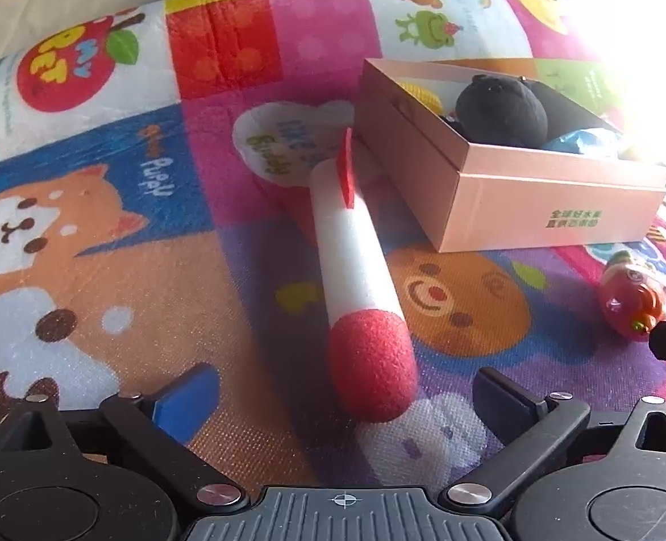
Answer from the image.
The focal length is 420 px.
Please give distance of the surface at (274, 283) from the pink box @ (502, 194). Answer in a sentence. It comes to 13.1 cm.
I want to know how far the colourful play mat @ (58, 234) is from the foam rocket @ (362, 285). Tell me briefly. Around 19.4 cm, point to point.
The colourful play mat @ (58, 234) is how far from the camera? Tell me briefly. Roughly 22.5 cm.
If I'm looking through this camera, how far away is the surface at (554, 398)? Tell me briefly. Maybe 9.5 cm.
